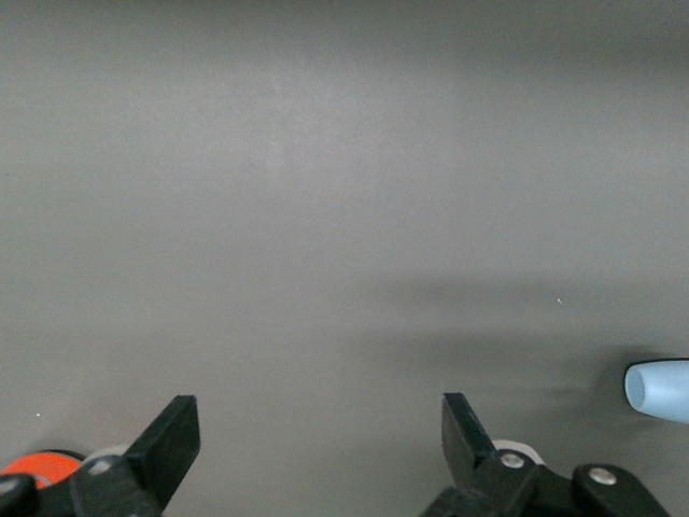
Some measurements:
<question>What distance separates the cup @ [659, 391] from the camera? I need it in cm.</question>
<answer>46.3 centimetres</answer>
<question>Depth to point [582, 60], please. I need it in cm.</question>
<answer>45.7 centimetres</answer>
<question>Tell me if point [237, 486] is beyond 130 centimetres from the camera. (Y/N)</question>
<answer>N</answer>
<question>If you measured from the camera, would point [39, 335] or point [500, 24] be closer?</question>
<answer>point [500, 24]</answer>
